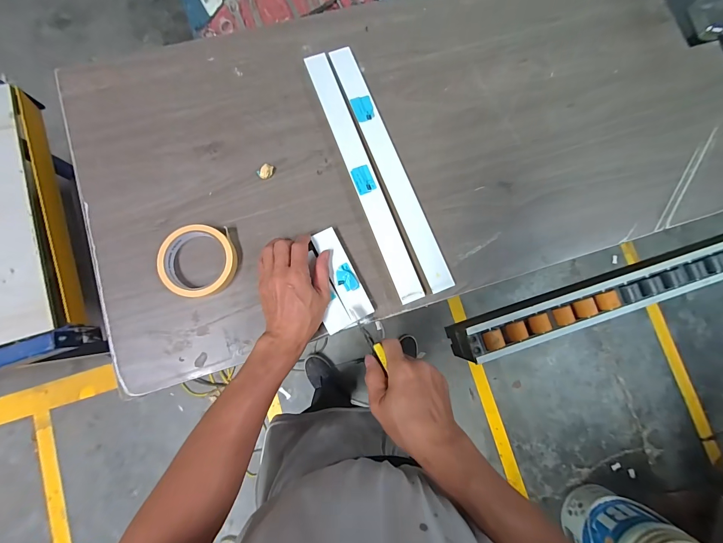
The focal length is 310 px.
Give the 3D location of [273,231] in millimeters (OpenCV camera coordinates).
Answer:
(-126, -57, 447)

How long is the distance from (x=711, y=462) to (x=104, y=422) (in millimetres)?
2530

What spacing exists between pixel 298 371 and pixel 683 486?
1658mm

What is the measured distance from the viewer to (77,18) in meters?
1.450

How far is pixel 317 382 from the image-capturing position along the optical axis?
1.230 m

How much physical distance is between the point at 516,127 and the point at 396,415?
1.507 feet

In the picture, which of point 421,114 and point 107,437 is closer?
point 421,114

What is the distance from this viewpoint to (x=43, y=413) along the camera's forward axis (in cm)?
120.4

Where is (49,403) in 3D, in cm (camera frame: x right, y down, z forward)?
(-121.4, 51.4, 121.2)

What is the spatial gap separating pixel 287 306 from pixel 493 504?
0.284 m

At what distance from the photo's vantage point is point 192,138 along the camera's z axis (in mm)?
465

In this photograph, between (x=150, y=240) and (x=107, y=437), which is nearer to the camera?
(x=150, y=240)

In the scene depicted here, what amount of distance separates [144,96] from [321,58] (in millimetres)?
276

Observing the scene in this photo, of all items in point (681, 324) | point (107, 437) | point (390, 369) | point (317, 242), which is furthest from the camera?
point (681, 324)

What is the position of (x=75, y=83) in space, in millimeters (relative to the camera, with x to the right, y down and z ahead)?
(-431, -283, 469)

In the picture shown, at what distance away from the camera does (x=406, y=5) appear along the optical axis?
509mm

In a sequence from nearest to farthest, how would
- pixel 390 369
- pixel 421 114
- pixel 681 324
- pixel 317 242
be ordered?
1. pixel 390 369
2. pixel 317 242
3. pixel 421 114
4. pixel 681 324

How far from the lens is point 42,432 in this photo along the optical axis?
1.205 meters

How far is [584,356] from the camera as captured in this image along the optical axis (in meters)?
1.360

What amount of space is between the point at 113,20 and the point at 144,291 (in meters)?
1.850

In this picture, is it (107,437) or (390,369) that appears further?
(107,437)

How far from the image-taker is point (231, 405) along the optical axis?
33.0cm

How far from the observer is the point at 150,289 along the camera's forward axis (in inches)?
16.81
